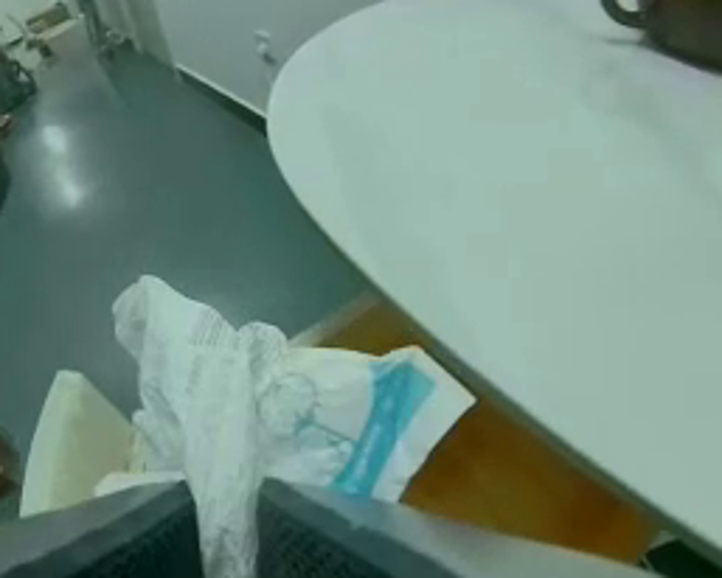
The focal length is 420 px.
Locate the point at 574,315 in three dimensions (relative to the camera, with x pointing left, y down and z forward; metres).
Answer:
(-0.063, 0.008, 0.126)

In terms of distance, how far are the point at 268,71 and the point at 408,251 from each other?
150.3 cm

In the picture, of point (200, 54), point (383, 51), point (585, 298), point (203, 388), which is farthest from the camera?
point (200, 54)

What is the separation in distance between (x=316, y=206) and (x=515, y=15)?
0.293 metres

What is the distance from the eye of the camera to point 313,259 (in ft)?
4.030

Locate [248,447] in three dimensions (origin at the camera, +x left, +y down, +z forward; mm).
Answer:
(26, 39, 99)

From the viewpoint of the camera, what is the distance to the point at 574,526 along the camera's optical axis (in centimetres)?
28.1

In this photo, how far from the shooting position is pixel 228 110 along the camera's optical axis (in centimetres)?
187.2

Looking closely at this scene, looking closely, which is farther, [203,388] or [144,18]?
[144,18]

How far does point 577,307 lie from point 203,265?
121.4 cm

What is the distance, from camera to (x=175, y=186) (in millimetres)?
1486

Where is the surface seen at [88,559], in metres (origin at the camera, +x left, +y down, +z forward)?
(0.044, 0.048, 0.056)

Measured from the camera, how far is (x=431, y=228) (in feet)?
0.497

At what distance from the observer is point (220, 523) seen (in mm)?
95

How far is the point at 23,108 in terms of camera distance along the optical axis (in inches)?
88.47

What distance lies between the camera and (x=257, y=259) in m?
1.232

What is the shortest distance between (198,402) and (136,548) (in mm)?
38

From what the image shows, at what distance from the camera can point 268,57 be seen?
4.372 feet

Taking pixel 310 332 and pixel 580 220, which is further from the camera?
pixel 310 332

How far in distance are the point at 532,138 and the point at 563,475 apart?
0.243 meters

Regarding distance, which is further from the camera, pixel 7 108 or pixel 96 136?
pixel 7 108

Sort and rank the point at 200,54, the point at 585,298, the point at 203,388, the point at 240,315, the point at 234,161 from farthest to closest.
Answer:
the point at 200,54
the point at 234,161
the point at 240,315
the point at 585,298
the point at 203,388

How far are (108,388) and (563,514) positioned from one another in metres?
1.005
